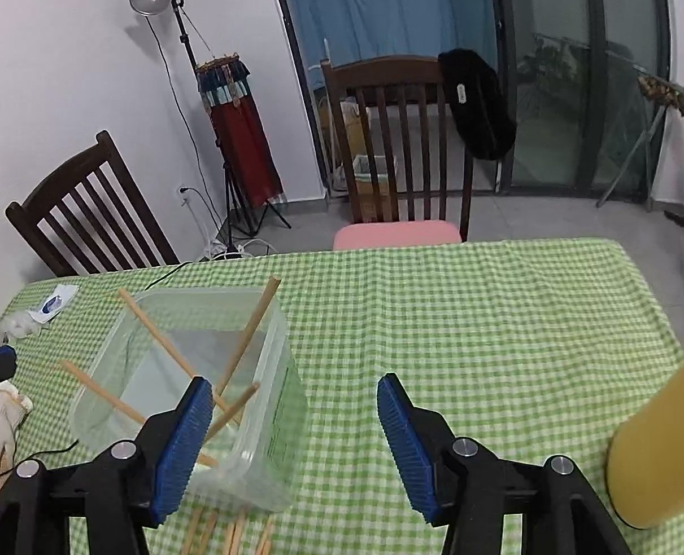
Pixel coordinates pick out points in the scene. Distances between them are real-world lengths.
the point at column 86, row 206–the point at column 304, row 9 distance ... 251.5 cm
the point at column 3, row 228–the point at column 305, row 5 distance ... 269.8 cm
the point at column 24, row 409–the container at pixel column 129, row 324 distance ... 38.0 cm
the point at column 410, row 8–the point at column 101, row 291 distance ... 289.2 cm
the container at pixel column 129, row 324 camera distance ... 25.7 cm
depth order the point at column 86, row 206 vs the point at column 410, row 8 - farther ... the point at column 410, row 8
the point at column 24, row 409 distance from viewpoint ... 35.3 cm
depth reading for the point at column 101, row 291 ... 56.9 cm
